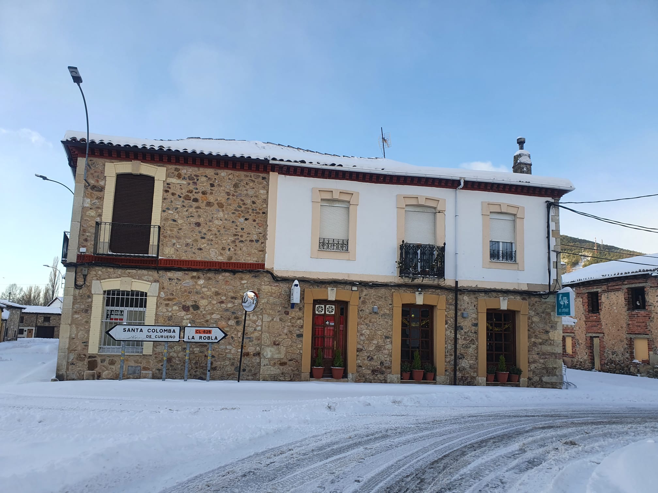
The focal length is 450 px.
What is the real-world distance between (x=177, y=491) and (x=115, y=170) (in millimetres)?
9739

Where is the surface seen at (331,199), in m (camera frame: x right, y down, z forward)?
(0.07, -1.37, 13.23)

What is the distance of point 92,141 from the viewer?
11.9m

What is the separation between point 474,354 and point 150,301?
926cm

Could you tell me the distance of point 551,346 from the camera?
13.8m

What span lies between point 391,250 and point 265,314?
405 centimetres

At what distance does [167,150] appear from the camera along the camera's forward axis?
39.9 feet

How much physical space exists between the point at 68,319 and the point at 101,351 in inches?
46.1

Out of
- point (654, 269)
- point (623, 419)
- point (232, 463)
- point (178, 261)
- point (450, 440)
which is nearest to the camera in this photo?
point (232, 463)

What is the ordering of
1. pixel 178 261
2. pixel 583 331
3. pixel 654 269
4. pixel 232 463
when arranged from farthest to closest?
pixel 583 331 > pixel 654 269 > pixel 178 261 > pixel 232 463

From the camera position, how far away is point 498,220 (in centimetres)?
1412

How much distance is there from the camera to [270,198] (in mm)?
12758

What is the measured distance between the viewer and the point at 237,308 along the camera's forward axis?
12.2 meters

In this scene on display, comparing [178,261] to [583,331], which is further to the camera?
[583,331]

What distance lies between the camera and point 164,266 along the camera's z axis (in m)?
12.0

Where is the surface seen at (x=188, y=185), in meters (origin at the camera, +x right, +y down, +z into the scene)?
(-3.87, -1.68, 12.51)

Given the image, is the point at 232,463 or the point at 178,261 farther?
the point at 178,261

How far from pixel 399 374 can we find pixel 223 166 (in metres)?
7.66

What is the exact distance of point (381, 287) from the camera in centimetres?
1299

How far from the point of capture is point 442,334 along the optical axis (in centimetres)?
1316

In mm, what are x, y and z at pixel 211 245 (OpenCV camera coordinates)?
(-3223, -40, 12375)

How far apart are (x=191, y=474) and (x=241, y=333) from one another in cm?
711
